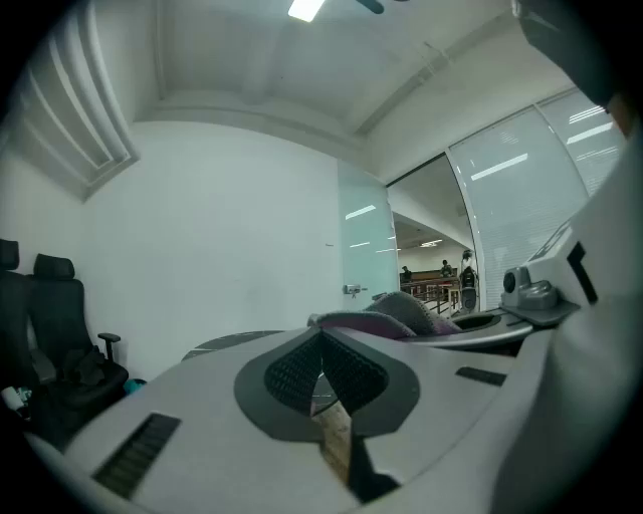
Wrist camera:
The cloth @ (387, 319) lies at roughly 0.1 m from the camera.
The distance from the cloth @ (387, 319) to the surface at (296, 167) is 1.6 m.
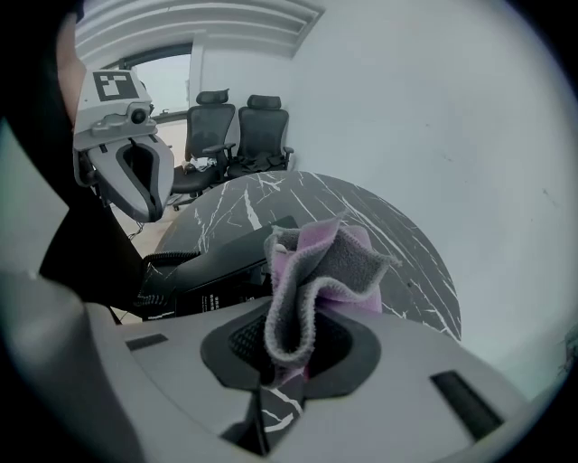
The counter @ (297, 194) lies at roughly 0.4 m from the camera.
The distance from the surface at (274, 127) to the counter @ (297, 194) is 1.2 m.
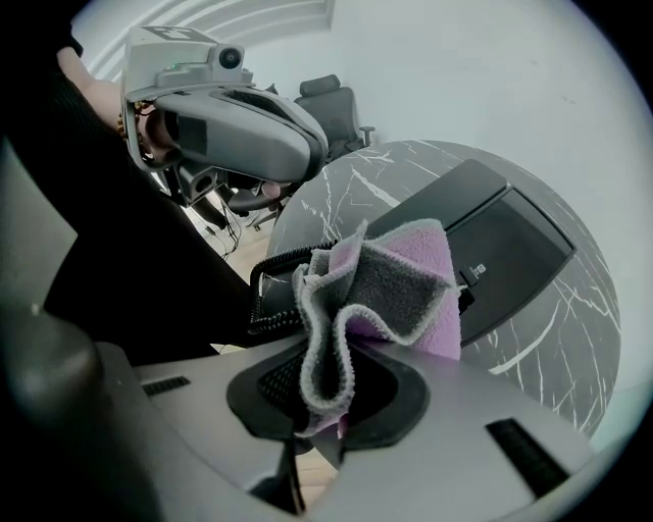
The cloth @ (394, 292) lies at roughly 0.1 m from the camera.
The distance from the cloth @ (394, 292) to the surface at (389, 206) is 0.2 m.
